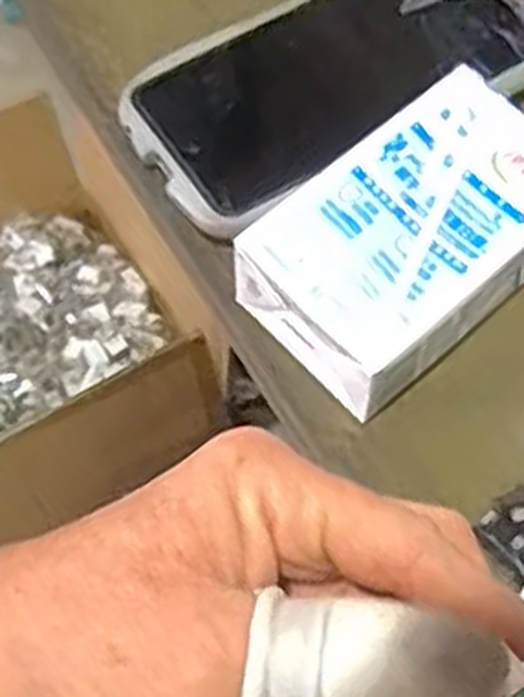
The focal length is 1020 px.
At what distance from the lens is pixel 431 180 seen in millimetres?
343

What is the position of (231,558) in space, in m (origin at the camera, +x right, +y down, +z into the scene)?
(-0.006, 0.045, 0.215)

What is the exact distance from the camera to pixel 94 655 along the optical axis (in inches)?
7.97

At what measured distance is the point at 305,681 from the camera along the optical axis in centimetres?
20.3

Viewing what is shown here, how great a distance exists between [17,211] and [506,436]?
2.440ft

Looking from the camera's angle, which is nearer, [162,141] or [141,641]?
[141,641]

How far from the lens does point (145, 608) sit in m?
0.206

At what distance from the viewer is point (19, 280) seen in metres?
0.973

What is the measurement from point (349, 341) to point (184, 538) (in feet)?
0.411

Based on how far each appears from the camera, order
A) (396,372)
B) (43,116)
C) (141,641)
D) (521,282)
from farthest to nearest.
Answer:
(43,116)
(521,282)
(396,372)
(141,641)

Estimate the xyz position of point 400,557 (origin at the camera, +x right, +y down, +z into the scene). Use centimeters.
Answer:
(3.1, 4.6, 22.0)

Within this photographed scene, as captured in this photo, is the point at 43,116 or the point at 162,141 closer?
the point at 162,141

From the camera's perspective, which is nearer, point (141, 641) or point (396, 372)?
point (141, 641)

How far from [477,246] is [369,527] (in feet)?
0.460

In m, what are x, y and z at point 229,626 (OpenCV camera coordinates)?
(-0.007, 0.057, 0.205)

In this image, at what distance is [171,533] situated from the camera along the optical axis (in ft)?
0.699

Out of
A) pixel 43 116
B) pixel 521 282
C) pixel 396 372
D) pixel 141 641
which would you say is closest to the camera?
pixel 141 641

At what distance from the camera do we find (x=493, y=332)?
36.1 centimetres

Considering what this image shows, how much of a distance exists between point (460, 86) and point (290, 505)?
0.645 feet

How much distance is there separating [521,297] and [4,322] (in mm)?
688

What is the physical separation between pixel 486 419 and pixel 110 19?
0.743ft

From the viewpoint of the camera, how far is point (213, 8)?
433 mm

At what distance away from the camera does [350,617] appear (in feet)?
0.685
